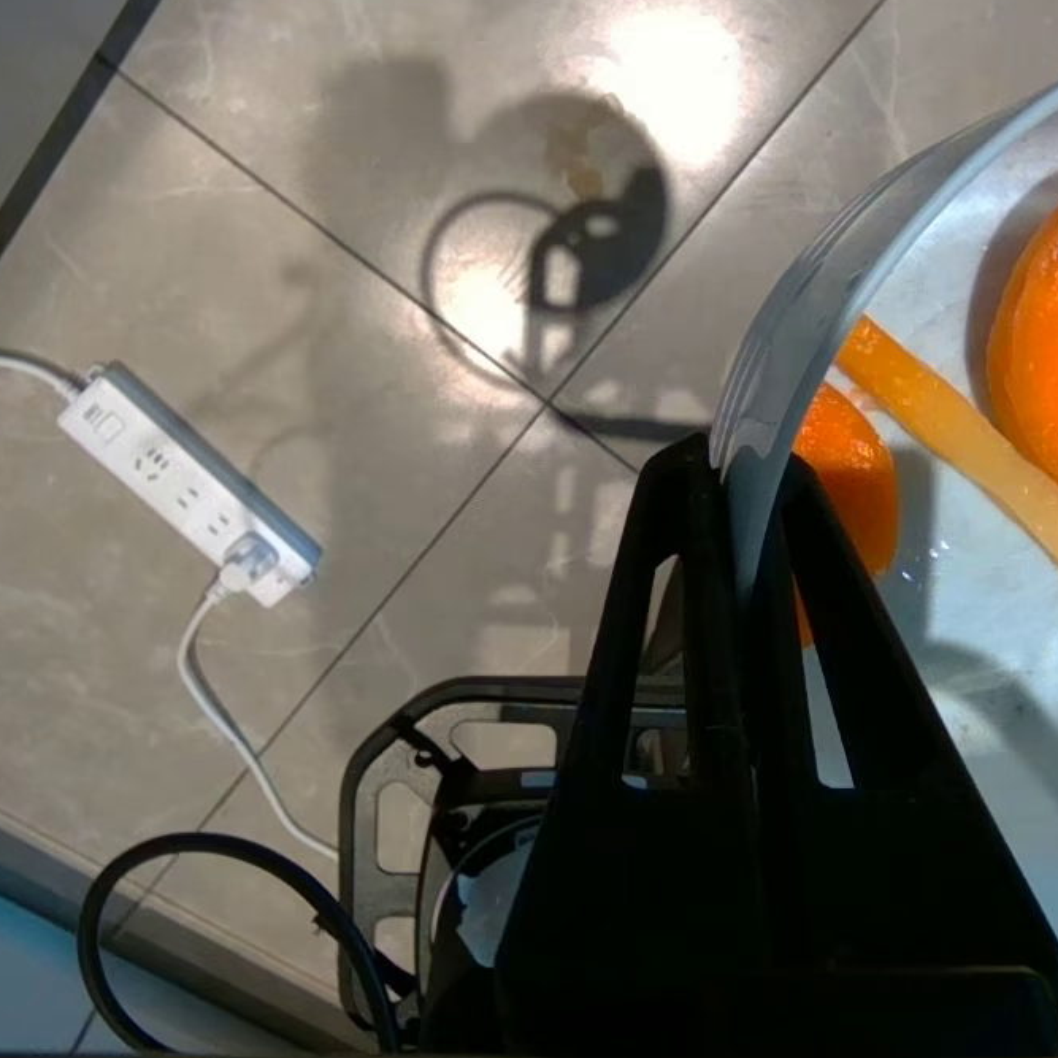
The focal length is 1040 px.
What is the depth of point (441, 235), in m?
0.754
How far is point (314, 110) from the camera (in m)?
0.717
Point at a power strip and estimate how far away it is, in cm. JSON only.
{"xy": [118, 421], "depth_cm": 76.2}
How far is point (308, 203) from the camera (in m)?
0.741
